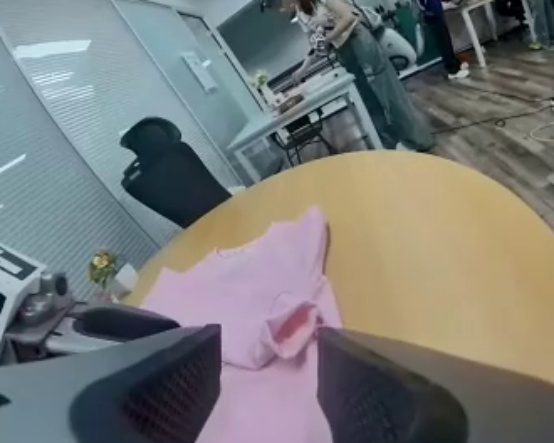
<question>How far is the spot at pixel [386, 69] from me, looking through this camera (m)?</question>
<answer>It's about 1.490 m away.</answer>
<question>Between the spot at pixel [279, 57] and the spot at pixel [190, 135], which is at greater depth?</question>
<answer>Looks like the spot at pixel [279, 57].</answer>
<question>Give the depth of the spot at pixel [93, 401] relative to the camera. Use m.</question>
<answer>It's roughly 0.048 m from the lens.</answer>
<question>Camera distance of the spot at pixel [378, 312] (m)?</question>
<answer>The camera is 0.239 m from the spot at pixel [378, 312].</answer>
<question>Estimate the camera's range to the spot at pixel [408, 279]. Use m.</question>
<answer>About 0.247 m.</answer>
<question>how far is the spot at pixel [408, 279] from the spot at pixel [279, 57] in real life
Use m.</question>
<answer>approx 4.604 m</answer>
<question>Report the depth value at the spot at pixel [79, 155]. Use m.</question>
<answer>Its depth is about 0.956 m.</answer>
